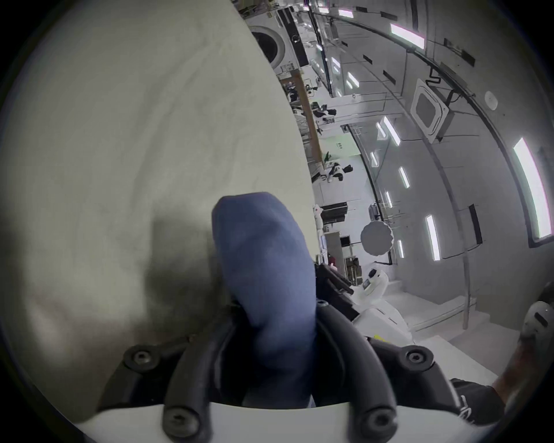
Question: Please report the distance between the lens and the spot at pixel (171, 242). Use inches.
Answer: 3.4 in

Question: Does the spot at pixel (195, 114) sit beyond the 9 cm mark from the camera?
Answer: yes

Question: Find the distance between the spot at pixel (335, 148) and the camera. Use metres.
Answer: 4.917 m

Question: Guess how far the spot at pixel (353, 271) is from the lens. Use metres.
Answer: 8.777 m

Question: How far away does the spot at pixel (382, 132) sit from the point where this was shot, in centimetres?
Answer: 696.4 cm

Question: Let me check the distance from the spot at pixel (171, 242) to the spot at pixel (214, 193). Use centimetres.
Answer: 6.0 cm

